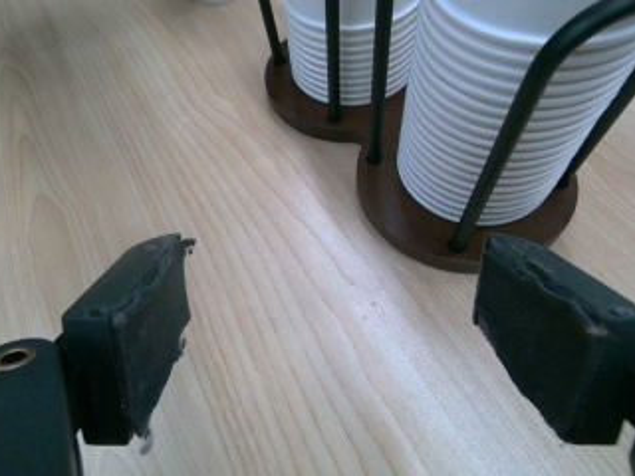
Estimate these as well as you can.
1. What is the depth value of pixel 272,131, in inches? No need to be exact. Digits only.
10
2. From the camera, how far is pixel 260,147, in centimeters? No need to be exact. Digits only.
26
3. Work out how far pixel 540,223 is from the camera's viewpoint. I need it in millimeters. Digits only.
206
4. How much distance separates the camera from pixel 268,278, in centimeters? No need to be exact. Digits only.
21
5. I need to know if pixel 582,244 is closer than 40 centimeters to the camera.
yes
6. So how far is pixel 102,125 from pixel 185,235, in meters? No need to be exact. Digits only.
0.11
